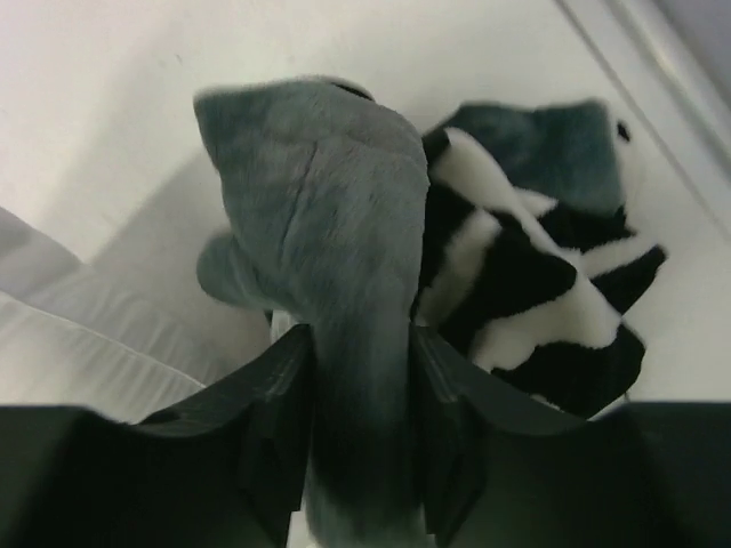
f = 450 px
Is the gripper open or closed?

Partly open, around the fabric.

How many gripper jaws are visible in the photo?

Two gripper jaws are visible.

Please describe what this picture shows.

A dark two-jawed gripper is positioned at a crumpled grey-green fabric item, with black-and-white patterned fabric beside it, on a pale surface.

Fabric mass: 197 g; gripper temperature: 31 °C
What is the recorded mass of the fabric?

The recorded mass of the fabric is 197 g.

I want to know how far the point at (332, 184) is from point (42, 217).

roughly 41.3 centimetres

